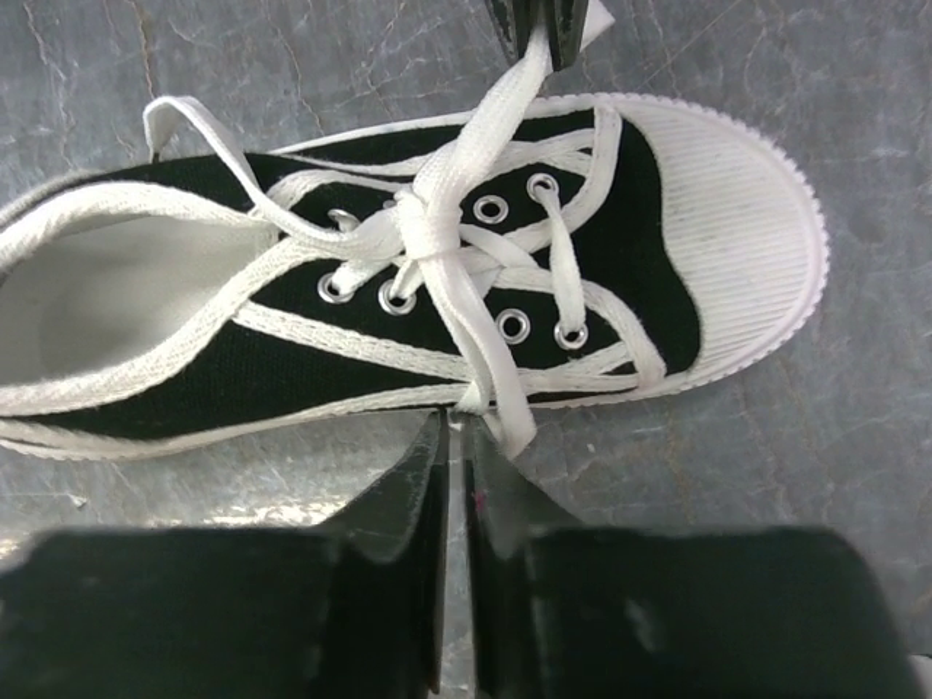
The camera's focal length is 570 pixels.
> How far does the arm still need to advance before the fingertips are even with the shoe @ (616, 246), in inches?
1.5 in.
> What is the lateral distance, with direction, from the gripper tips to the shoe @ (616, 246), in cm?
Right by 4.3 cm.
